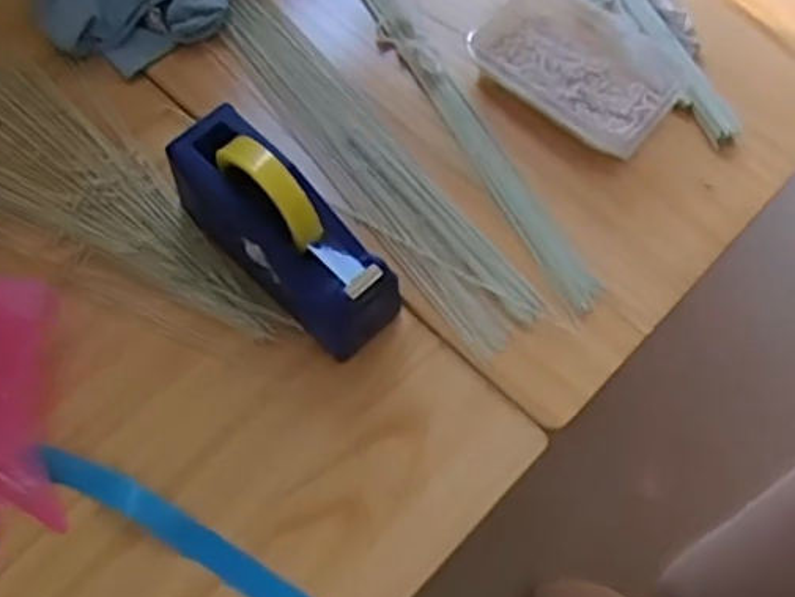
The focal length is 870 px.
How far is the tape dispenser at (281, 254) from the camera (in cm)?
68.6
